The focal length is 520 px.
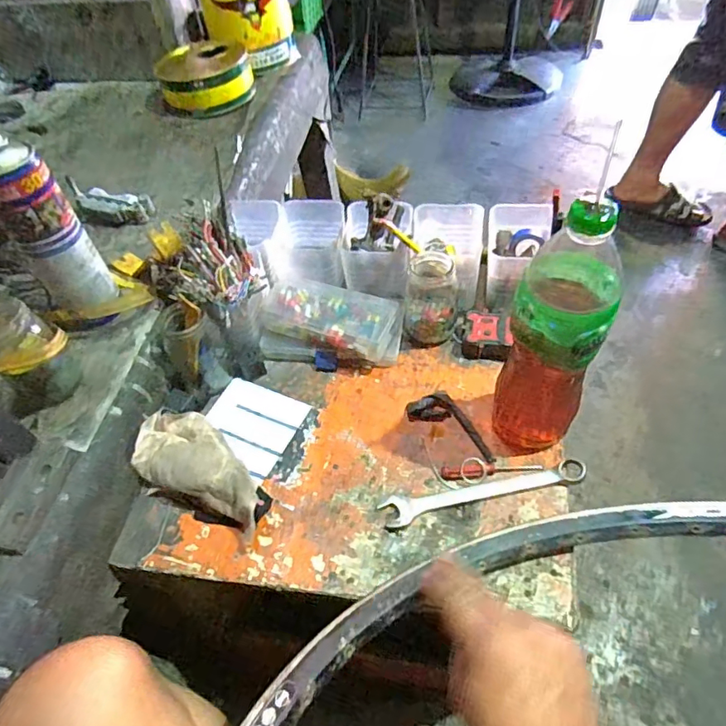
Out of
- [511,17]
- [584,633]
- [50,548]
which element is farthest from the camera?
[511,17]

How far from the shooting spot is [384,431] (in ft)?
1.882

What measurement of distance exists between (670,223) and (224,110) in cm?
121.3

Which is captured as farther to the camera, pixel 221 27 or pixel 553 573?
pixel 221 27

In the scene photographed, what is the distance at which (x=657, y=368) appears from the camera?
1204 millimetres

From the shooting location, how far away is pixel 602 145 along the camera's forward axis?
1.764m

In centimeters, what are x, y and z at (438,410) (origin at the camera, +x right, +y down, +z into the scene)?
(8.3, 5.3, 57.9)

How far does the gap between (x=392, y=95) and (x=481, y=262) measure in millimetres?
1643

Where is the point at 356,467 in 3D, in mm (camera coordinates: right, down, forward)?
(-7, 110, 552)

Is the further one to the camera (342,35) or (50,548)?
(342,35)

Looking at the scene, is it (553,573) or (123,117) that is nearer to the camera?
(553,573)

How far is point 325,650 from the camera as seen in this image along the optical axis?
37.2 centimetres

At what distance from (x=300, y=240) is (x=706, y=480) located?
89.5 centimetres

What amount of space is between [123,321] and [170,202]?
0.230 metres

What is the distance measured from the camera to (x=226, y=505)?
0.510 metres

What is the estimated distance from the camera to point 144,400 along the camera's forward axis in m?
0.573

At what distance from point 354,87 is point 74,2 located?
1.260m

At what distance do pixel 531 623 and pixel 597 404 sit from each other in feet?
2.797

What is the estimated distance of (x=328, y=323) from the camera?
0.625 m

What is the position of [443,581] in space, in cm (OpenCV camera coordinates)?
(6.3, 17.1, 40.9)

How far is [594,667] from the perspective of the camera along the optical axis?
82.6 centimetres

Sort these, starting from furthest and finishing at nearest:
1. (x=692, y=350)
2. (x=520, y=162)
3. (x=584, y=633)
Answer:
(x=520, y=162) → (x=692, y=350) → (x=584, y=633)

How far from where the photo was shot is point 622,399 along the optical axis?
3.672 feet
